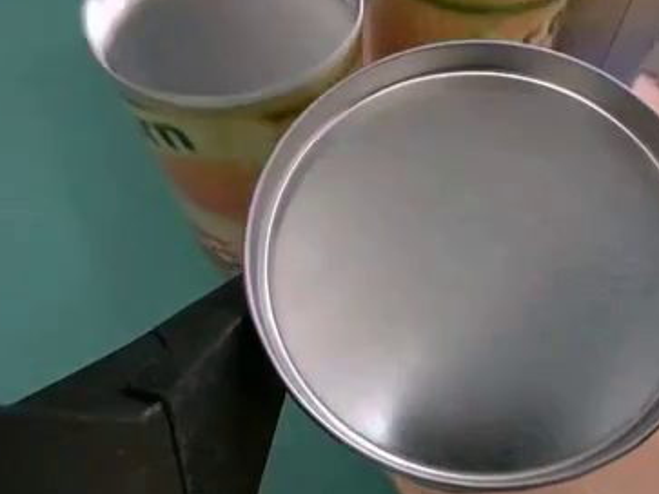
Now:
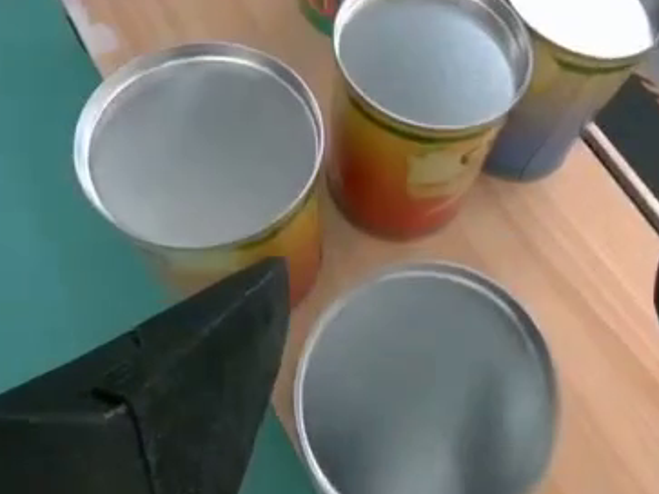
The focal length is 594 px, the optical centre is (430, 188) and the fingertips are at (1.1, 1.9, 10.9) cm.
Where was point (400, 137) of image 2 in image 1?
[450, 10]
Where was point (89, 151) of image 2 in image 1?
[105, 41]
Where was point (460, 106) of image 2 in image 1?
out of view
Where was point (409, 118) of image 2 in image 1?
out of view
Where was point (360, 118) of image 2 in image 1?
[404, 2]
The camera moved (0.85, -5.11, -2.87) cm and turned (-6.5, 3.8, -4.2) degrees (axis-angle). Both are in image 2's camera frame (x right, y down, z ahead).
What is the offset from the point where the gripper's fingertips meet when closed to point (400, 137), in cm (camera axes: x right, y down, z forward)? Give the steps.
Same point in image 1: (450, 10)
Lens distortion: small
Without the rotation = (450, 10) rotated by (6.5, -3.8, 4.2) degrees = (427, -66)
Parallax in y = -66 − 137 = -203 px
Pixels from centre = -66 − 188 = -254 px
Depth = (focal length × move down − pixels from centre × move ahead) / parallax = (594 × (-5.11) − (-254) × (-2.87)) / (-203) = (-3035.34 − 728.98) / (-203) = -3764.32 / (-203) = 18.5 cm
Right of the camera = (x − centre x) × depth / focal length = (400 − 430) × 18.5 / 594 = -0.9 cm
Down from the camera = (y − centre y) × depth / focal length = (137 − 188) × 18.5 / 594 = -1.6 cm
From the fingertips = (right, down, depth) − fingertips = (-0.9, -1.6, 18.5) − (1.1, 1.9, 10.9) = (-2.0, -3.5, 7.6) cm
Between the fingers? no
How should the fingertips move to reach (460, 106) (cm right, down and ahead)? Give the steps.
Same point in image 1: out of view, so can't triangulate
Estimated depth ≈ 18.6 cm
Right of the camera = (x − centre x) × depth / focal length = (460 − 430) × 18.6 / 594 = 0.9 cm
Down from the camera = (y − centre y) × depth / focal length = (106 − 188) × 18.6 / 594 = -2.6 cm
From the fingertips = (right, down, depth) − fingertips = (0.9, -2.6, 18.6) − (1.1, 1.9, 10.9) = (-0.2, -4.5, 7.7) cm
Between the fingers? no
